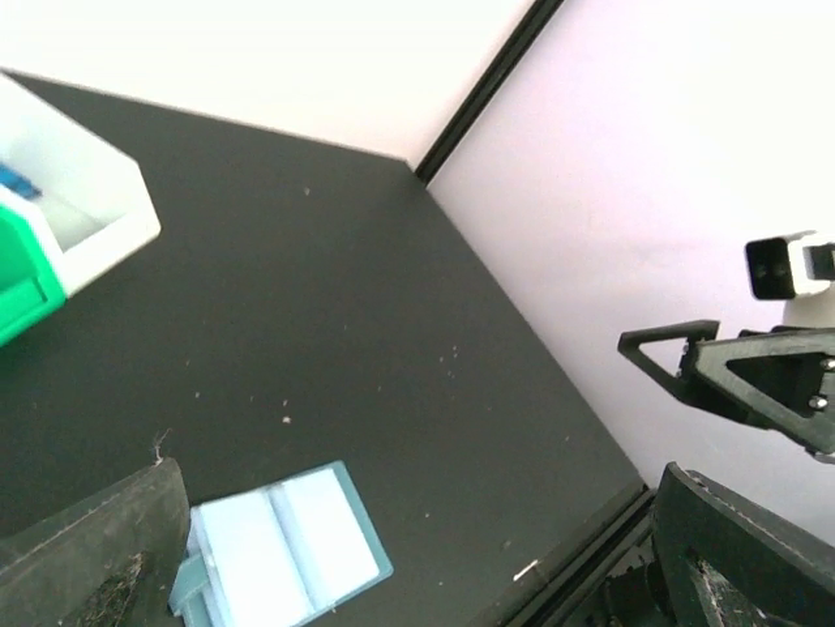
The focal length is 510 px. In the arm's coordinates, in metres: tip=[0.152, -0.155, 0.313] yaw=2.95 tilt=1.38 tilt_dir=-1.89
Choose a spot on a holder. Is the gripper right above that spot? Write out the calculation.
Holder: at (281, 549)
Going straight down, the gripper lands: below the picture
Error right in the picture ≈ 0.069 m
Error up in the picture ≈ 0.129 m
Picture right, in the arm's axes = (cos(yaw), sin(yaw)) = (cos(2.95), sin(2.95)) = (-0.982, 0.190)
Picture up, in the arm's axes = (-sin(yaw), cos(yaw)) = (-0.190, -0.982)
Move = error right × picture right + error up × picture up = 0.069 × (-0.982, 0.190) + 0.129 × (-0.190, -0.982) = (-0.092, -0.114) m
New position = tip + move = (0.152, -0.155) + (-0.092, -0.114) = (0.060, -0.269) m
Length of the move = √((-0.092)² + (-0.114)²) = 0.146 m
Lined up (within 0.02 m)? 0.146 ≥ 0.02, so no
